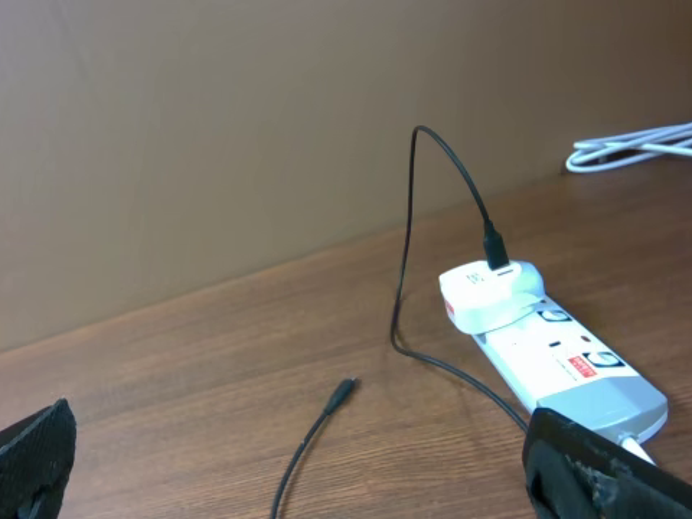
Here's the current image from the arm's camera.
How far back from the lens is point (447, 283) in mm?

The depth is 390 mm.

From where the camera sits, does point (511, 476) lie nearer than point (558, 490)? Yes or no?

no

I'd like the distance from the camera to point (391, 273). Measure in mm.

Its depth is about 527 mm.

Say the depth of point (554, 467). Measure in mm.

Approximately 88 mm.

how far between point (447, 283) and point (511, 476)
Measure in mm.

Estimated: 154 mm.

